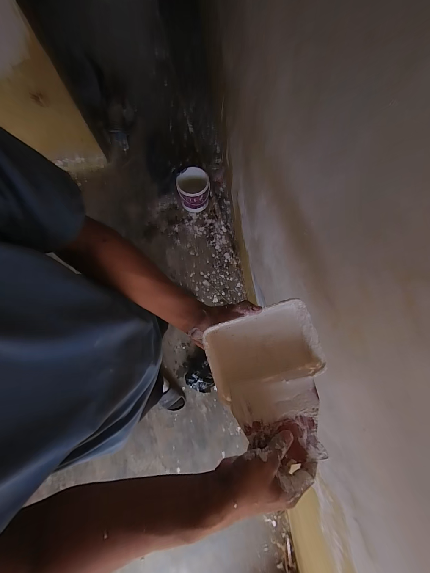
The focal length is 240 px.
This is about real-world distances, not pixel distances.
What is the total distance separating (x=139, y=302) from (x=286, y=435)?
29.1cm

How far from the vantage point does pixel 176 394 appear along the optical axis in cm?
117.2

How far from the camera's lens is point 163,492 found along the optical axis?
29.5 cm

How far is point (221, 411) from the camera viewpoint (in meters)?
1.209

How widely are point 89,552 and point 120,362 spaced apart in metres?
0.201

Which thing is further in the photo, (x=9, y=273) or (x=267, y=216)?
(x=267, y=216)

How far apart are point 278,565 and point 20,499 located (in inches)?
53.07

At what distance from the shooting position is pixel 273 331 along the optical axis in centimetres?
40.3

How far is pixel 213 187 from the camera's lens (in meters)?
1.477

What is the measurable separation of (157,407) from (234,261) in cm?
86.2

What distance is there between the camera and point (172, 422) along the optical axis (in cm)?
118.7

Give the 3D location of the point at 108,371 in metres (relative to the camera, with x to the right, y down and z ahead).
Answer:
(-0.152, 0.121, 0.343)

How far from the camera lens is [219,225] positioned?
1.418m

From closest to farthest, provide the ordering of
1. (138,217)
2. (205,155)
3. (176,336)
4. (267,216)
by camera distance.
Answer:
(267,216) → (176,336) → (138,217) → (205,155)

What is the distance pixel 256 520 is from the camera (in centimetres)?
105.2

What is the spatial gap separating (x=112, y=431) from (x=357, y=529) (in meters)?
0.513

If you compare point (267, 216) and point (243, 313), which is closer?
point (243, 313)

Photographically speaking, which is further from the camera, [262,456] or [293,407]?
[293,407]

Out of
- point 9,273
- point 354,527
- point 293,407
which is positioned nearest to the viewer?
point 9,273

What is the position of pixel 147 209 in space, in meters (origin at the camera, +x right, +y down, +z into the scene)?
(-0.400, -0.458, 1.428)

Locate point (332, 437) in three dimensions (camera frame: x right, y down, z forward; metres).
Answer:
(0.250, 0.322, 0.512)

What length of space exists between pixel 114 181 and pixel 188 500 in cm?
152.2

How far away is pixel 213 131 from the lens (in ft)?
5.013
